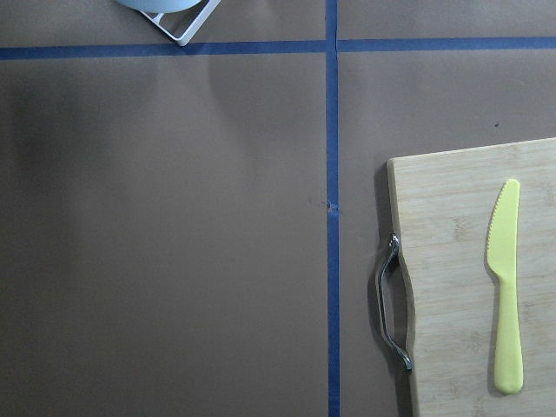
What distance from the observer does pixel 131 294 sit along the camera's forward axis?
333 mm

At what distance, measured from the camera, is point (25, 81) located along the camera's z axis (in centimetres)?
32.4

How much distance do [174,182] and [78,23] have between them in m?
0.149

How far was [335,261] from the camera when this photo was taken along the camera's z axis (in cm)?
33.4

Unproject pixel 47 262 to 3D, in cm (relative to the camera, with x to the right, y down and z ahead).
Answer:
(-18.9, 4.3, 33.1)

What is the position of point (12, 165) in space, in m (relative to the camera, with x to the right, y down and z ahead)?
(-0.216, -0.037, 0.327)

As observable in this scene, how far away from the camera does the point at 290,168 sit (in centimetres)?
33.0

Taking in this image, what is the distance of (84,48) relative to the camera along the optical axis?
0.324 metres

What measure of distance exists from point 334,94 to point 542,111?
0.171m

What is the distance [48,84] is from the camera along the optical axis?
1.064 ft

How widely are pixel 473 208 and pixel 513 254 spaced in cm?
4.9

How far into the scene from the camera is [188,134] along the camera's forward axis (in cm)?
32.8

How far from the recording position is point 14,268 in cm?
33.0

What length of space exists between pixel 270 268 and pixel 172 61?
185 mm

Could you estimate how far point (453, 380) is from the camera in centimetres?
32.4

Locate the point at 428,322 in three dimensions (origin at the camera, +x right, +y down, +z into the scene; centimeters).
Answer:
(12.0, 8.9, 32.2)

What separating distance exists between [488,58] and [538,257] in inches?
6.47

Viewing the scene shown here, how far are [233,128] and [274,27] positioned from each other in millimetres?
87
